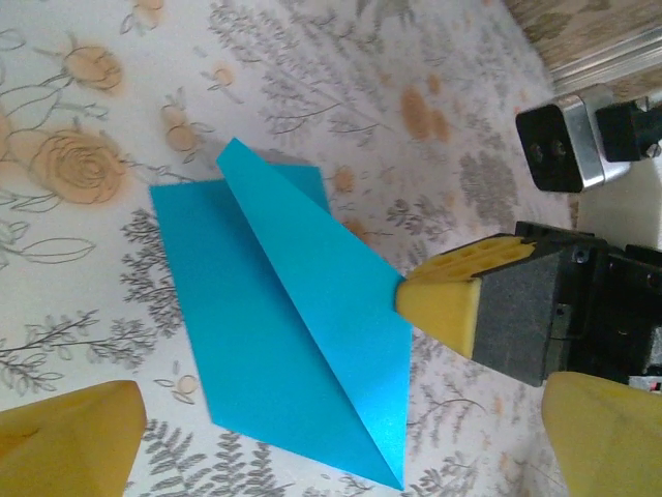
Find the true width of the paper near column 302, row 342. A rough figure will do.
A grasp on the paper near column 302, row 342 requires a jaw opening of about 0.09m.
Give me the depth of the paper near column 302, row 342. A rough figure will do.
The distance from the camera to the paper near column 302, row 342 comes out to 0.20m.
